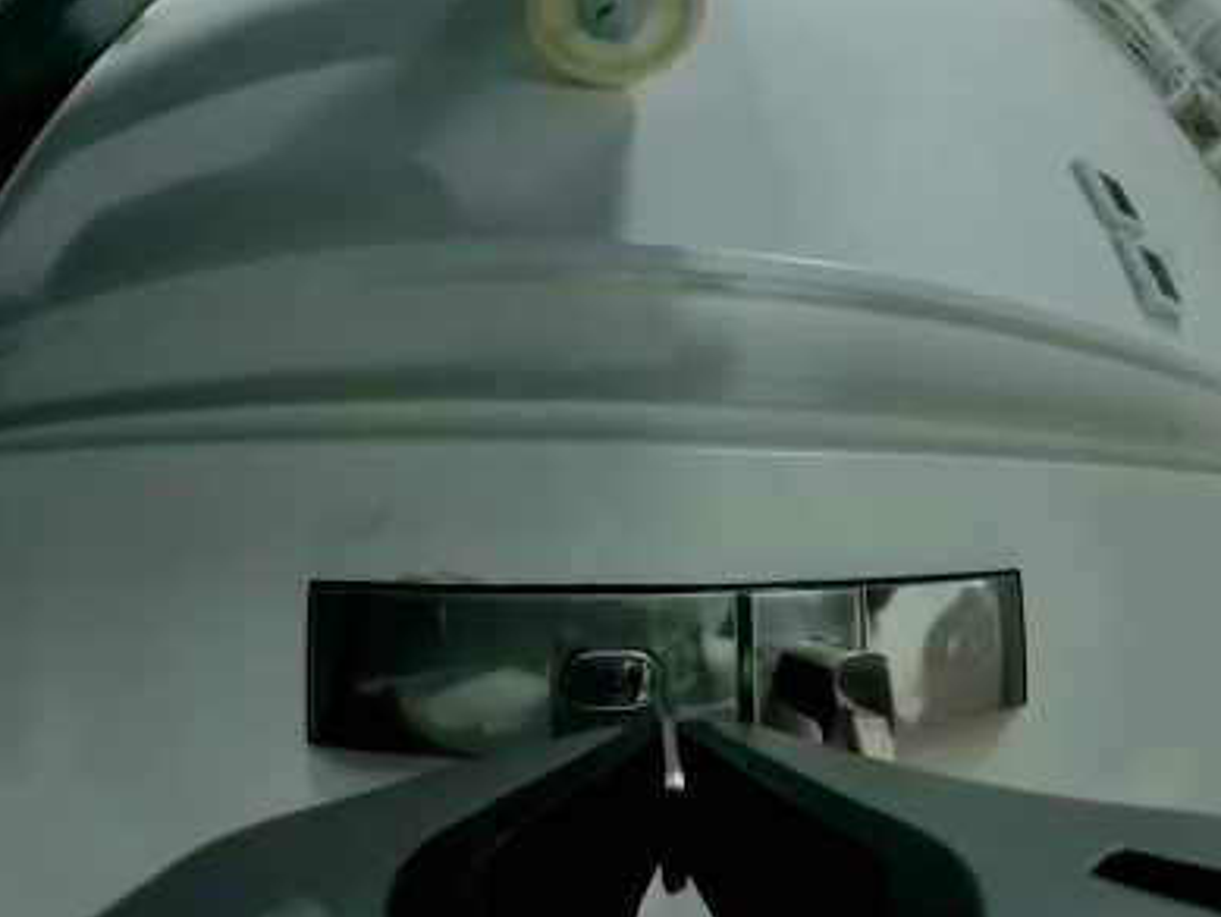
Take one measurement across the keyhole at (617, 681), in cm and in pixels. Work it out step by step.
Physical size ~ 3.6 cm
Edges: (560, 681), (660, 681)
Size in pixels = 660 - 560 = 100 px
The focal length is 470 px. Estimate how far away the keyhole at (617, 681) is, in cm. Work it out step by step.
Depth = focal length * physical size / size in pixels = 470 * 3.6 / 100 = 16.9 cm
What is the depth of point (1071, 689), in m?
0.194
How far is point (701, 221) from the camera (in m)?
0.260
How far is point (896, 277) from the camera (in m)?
0.242
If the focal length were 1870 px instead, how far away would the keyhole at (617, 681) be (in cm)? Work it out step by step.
Depth = focal length * physical size / size in pixels = 1870 * 3.6 / 100 = 67.3 cm
